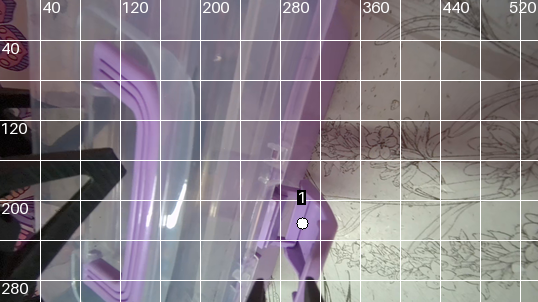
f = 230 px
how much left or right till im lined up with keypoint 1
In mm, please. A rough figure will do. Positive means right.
10
